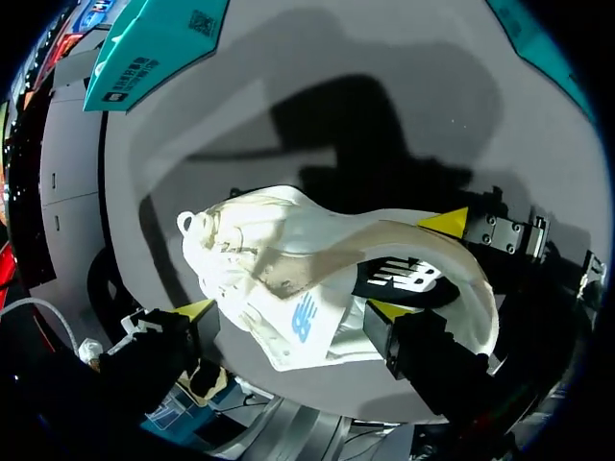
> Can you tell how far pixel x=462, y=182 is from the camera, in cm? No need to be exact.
13 cm.
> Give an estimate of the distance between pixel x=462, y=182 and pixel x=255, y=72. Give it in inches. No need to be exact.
10 in.
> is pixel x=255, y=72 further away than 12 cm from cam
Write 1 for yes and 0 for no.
1
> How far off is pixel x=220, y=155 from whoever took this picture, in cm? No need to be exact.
22 cm.
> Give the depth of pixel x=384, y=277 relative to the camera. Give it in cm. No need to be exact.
14 cm.
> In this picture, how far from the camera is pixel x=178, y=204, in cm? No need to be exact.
28 cm.
